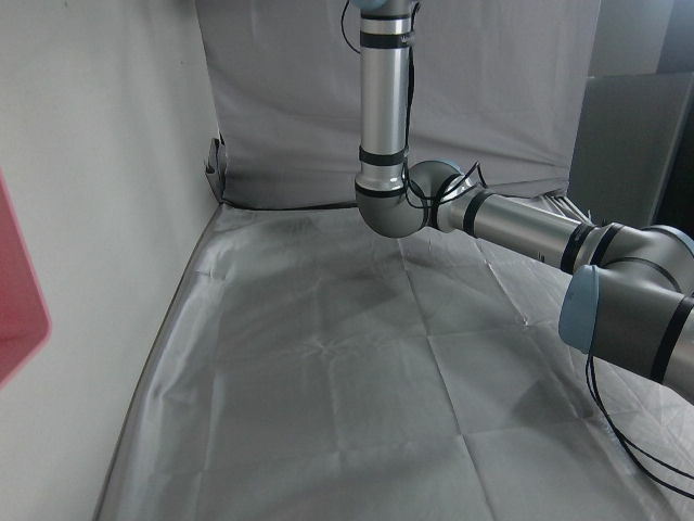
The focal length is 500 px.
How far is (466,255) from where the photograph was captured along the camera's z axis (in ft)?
3.62

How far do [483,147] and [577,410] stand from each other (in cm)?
76.6

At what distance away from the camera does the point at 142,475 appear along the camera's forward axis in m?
0.66

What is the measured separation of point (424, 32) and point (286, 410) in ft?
2.99

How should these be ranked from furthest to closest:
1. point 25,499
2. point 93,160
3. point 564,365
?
1. point 564,365
2. point 93,160
3. point 25,499

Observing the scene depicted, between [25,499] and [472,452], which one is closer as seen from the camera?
[25,499]

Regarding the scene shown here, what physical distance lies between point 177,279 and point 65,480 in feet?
1.43

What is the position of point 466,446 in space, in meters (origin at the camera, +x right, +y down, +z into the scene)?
(0.165, 0.260, 0.700)

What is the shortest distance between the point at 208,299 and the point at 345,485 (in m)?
0.45

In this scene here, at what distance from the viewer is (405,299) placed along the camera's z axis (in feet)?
3.21

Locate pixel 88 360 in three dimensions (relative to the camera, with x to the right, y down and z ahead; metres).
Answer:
(-0.321, 0.124, 0.616)

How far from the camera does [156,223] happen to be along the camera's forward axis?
0.85 meters

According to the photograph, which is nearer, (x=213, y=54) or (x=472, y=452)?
(x=472, y=452)

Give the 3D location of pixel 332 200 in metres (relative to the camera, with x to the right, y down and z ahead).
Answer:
(-0.043, -0.160, 1.330)

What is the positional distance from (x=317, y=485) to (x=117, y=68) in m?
0.66

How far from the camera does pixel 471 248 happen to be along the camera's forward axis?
3.700ft

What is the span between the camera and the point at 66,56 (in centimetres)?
60.4

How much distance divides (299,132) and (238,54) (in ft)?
0.77

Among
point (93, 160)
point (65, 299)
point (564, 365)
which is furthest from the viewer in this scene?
point (564, 365)

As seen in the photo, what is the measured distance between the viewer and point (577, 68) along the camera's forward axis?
1226mm

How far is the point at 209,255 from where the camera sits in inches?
41.14

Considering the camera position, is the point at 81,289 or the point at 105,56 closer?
the point at 81,289

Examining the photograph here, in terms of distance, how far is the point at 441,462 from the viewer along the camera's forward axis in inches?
26.74
